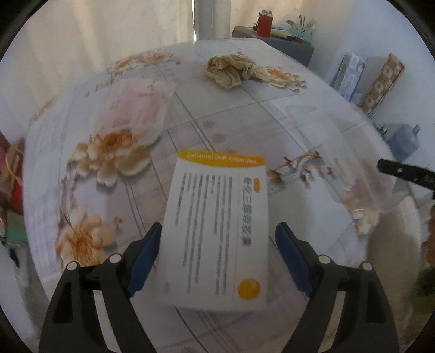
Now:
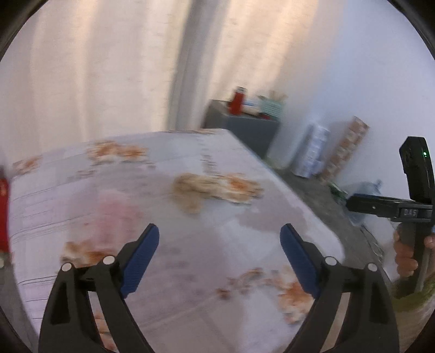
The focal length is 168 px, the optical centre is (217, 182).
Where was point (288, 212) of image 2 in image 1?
[337, 106]
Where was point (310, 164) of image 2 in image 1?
[348, 93]
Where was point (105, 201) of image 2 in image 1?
[125, 95]
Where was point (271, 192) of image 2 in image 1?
[316, 87]
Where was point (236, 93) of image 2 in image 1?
[262, 15]
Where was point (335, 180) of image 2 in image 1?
[374, 116]
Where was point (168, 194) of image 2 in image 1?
[199, 77]
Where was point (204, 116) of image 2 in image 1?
hidden
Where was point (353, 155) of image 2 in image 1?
[390, 92]
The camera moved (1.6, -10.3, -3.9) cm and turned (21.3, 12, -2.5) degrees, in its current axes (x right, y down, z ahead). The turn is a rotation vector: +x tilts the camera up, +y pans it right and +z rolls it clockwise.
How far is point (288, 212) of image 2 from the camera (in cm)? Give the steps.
Same point in image 1: (337, 106)
Lens distortion: too large to triangulate
Depth ≈ 36.5 cm
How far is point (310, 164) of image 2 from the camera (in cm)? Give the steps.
Same point in image 1: (348, 93)
Lens distortion: too large to triangulate
Depth ≈ 135.3 cm
